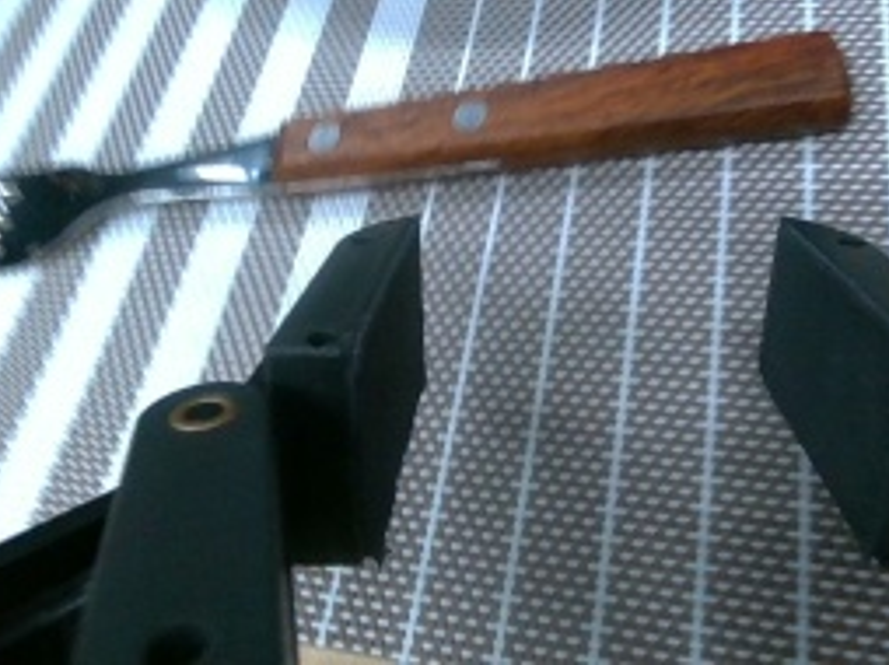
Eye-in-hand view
The real-world length of the wooden handle near (764, 89) comes to approximately 98 millimeters.
In reality, the wooden handle near (764, 89) is 15 millimeters wide.
By my estimate, the wooden handle near (764, 89) is 121 millimeters from the camera.
